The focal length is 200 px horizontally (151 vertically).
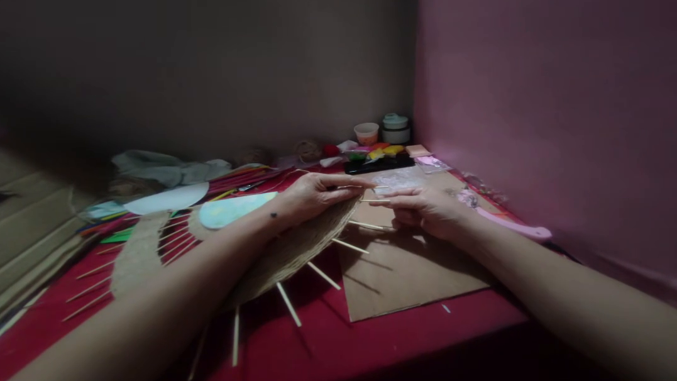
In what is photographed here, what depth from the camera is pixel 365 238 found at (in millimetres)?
287

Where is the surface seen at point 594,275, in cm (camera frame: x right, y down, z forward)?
(21.8, 9.7, 14.4)

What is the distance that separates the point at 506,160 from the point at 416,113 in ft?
0.929

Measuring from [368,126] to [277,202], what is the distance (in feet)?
1.341

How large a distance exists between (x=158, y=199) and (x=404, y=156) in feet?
1.768

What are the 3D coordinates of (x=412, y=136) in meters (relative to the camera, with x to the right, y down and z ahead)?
(0.203, -0.194, 0.508)

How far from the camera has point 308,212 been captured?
0.226 metres

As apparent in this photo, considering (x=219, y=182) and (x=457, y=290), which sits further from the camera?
(x=219, y=182)

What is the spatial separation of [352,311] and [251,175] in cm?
42.2

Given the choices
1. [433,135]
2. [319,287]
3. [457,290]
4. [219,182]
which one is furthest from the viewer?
[219,182]

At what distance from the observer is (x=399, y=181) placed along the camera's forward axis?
1.267ft

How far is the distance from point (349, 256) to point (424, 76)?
1.518 feet

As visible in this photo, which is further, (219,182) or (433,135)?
(219,182)

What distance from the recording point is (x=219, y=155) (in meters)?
0.536

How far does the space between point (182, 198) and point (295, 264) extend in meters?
0.353

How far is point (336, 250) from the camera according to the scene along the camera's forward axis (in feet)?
0.917

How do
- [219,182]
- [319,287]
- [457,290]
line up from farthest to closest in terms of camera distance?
1. [219,182]
2. [319,287]
3. [457,290]

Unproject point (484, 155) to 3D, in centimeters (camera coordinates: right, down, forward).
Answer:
(24.0, -7.5, 29.2)

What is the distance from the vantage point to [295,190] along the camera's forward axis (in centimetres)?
22.4

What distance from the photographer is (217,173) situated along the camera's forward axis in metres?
0.531

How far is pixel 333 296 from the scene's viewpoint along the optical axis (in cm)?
23.7

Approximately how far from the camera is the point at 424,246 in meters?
0.254
